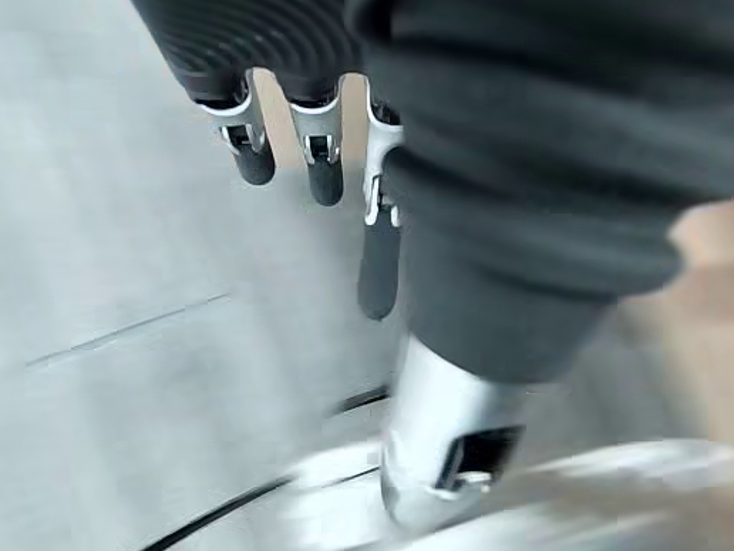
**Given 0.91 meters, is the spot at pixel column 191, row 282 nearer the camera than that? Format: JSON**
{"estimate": true}

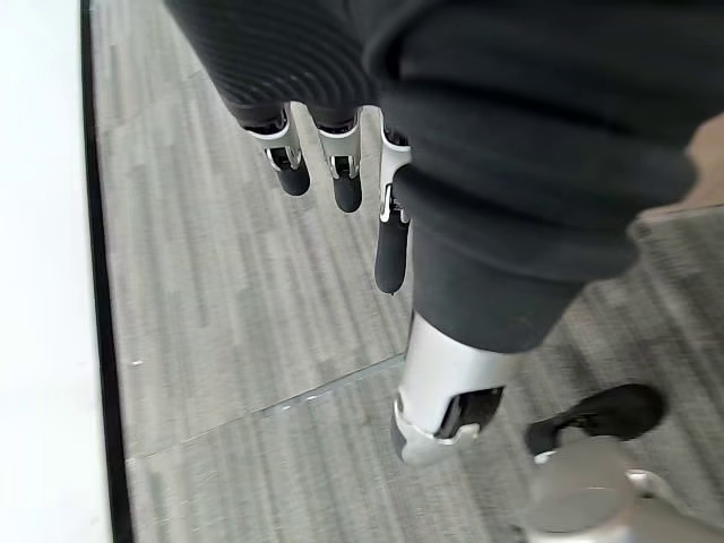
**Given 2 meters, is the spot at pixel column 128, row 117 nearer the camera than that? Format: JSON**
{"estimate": true}

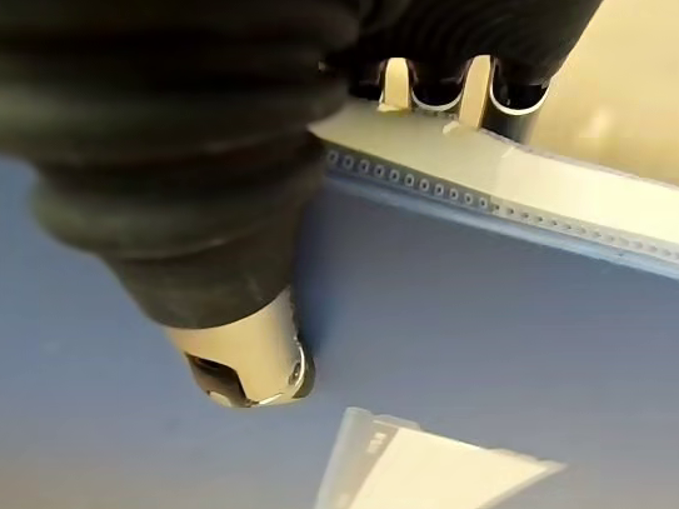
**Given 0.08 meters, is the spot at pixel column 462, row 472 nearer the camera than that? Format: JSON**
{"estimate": false}

